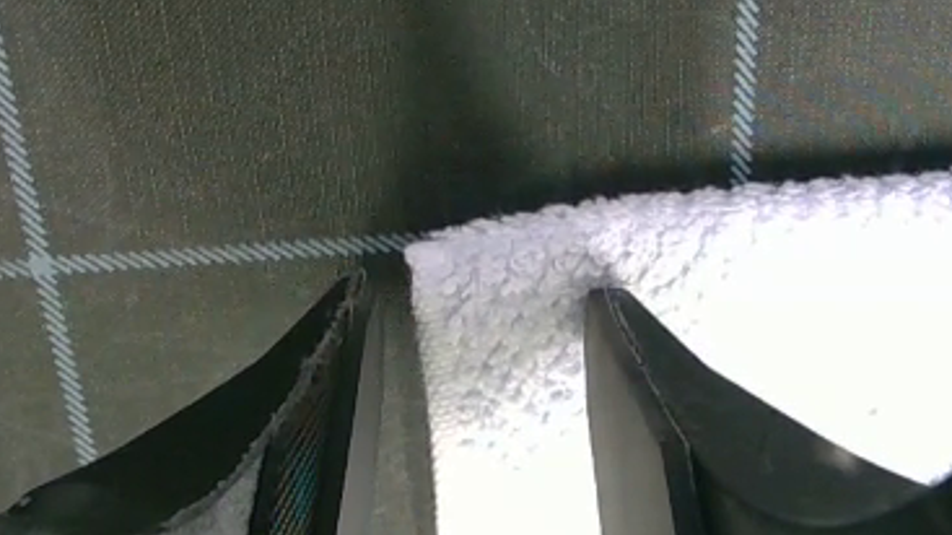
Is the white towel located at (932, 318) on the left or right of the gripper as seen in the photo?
right

